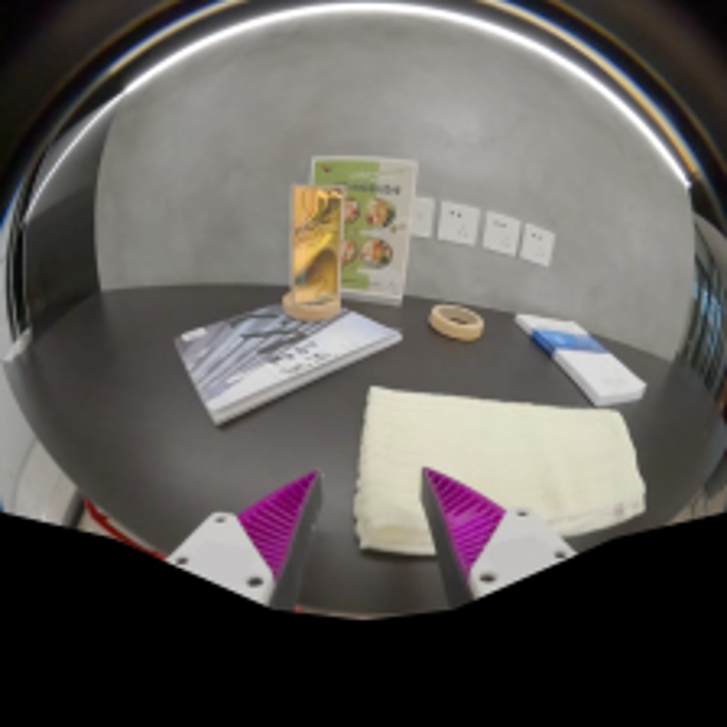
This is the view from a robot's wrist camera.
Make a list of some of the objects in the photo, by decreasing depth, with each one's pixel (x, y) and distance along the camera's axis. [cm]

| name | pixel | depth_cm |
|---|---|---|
| white wall socket | [459, 222] | 53.6 |
| white wall socket | [501, 235] | 53.6 |
| white wall socket | [537, 245] | 53.2 |
| white wall socket | [423, 209] | 53.2 |
| beige tape roll | [455, 322] | 52.5 |
| green and white sign | [381, 193] | 48.0 |
| beige tape roll | [303, 313] | 46.2 |
| gold trophy | [316, 212] | 39.2 |
| gray book | [238, 365] | 34.4 |
| cream folded towel | [576, 468] | 22.0 |

